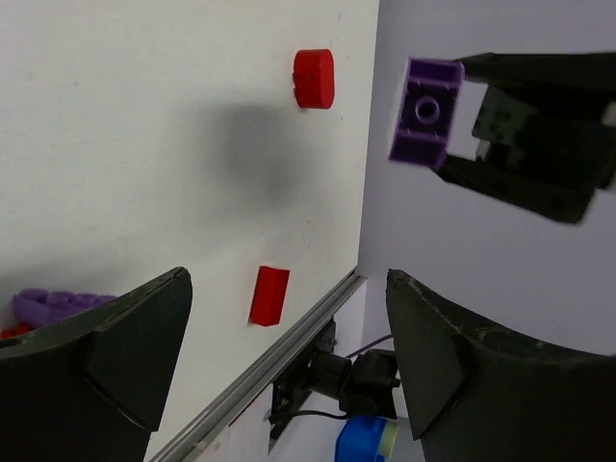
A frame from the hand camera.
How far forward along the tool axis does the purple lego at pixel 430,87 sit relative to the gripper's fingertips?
The forward distance from the fingertips along the approach axis to the purple lego at pixel 430,87 is 11.5 cm.
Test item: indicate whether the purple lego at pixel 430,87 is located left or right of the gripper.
The purple lego at pixel 430,87 lies to the gripper's right.
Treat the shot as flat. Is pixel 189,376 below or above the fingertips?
Pixel 189,376 appears below the fingertips in the shot.
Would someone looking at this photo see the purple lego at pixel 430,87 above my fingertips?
Yes.
